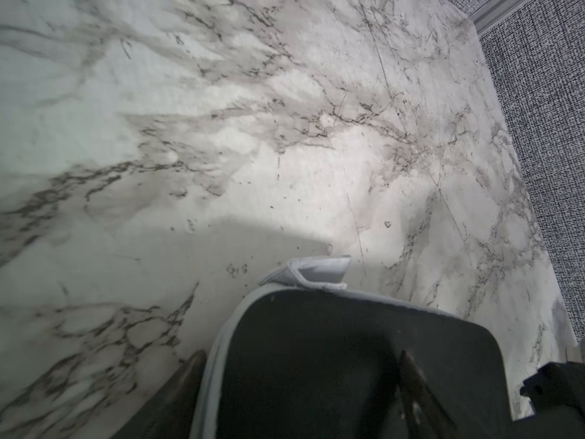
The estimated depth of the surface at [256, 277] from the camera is 5 in.
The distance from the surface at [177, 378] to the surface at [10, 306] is 2 in.
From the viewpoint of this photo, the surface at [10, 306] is 3 in away.
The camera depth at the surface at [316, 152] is 6 in.
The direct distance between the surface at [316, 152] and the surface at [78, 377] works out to 6 in.
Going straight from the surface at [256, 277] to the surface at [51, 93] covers 4 in.
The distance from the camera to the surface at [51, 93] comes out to 3 in.
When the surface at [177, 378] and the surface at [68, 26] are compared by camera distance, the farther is the surface at [68, 26].
